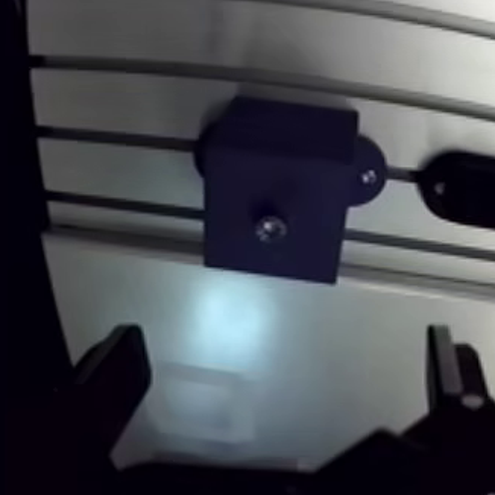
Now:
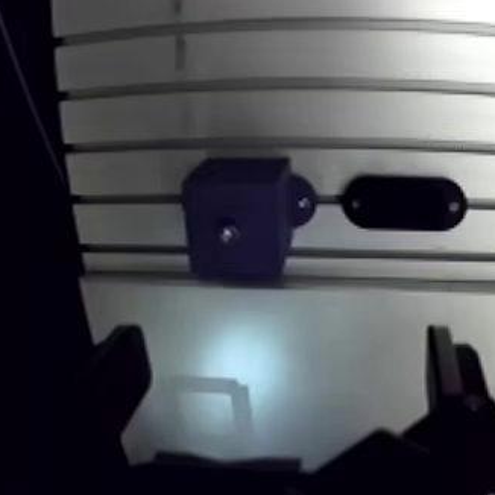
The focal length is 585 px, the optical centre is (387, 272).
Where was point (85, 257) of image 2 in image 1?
[51, 206]
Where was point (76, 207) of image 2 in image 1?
[42, 141]
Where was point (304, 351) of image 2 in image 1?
[332, 352]
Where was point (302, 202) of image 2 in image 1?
[367, 176]
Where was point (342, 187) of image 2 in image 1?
[423, 161]
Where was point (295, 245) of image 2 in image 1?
[348, 227]
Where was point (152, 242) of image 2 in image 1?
[145, 198]
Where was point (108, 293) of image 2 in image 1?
[82, 261]
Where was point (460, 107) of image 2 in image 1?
out of view
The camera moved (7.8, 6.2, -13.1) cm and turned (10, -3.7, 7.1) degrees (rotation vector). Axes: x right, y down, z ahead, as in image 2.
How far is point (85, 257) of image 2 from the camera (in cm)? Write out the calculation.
In image 1: (51, 206)
Lens distortion: too large to triangulate
Depth ≈ 51.5 cm
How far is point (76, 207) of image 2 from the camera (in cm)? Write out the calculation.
In image 1: (42, 141)
Lens distortion: too large to triangulate
Depth ≈ 49.2 cm
